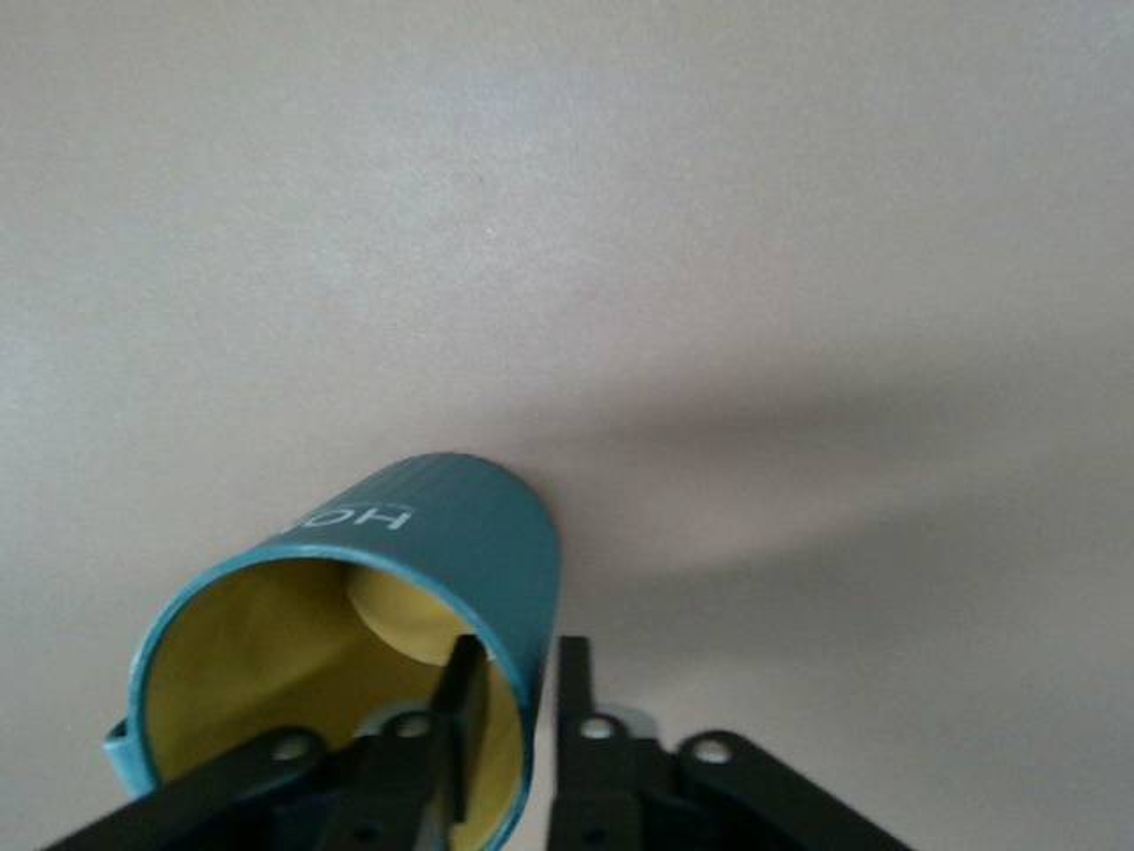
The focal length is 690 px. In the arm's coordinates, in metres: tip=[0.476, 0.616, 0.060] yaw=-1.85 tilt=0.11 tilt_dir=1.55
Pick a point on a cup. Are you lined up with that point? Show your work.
Cup: pixel (445, 530)
Where the gripper would land: (526, 677)
Offset right in the image ~ -0.018 m
Offset up in the image ~ 0.037 m
Image right, in the arm's axes = (cos(yaw), sin(yaw)) = (cos(-1.85), sin(-1.85)) = (-0.276, -0.961)
Image up, in the arm's axes = (-sin(yaw), cos(yaw)) = (0.961, -0.276)
Move = offset right * image right + offset up * image up = -0.018 * (-0.276, -0.961) + 0.037 * (0.961, -0.276) = (0.041, 0.007) m
Target = tip + move = (0.476, 0.616) + (0.041, 0.007) = (0.517, 0.623) m
Length of the move = sqrt(0.041**2 + 0.007**2) = 0.042 m
Lined up (within 0.02 m)? 0.042 >= 0.02, so no
